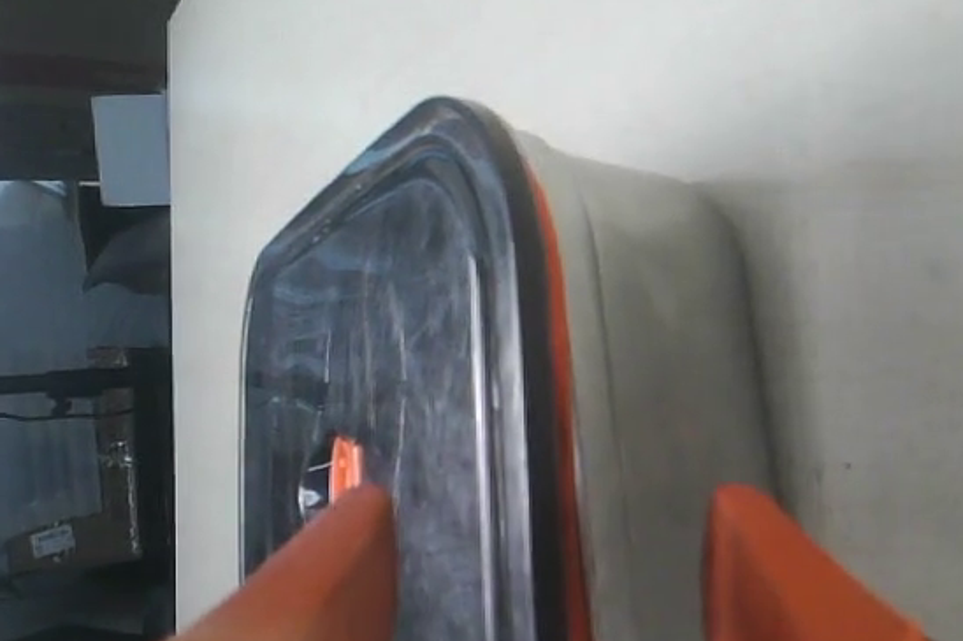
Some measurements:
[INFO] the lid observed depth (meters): 0.17
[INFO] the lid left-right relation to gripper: left
